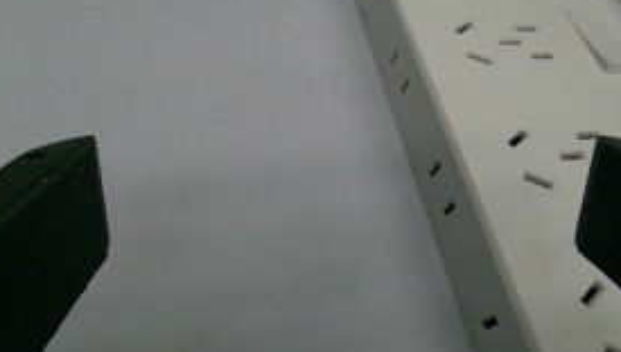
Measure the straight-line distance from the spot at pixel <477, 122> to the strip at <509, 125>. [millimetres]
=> 10 millimetres
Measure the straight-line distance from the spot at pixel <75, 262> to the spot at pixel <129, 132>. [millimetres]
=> 76 millimetres
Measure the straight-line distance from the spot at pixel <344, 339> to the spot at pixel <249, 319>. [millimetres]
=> 25 millimetres
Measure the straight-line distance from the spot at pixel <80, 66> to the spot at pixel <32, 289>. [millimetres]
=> 108 millimetres
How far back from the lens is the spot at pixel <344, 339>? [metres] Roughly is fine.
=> 0.13 metres
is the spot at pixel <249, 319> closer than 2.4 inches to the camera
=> no
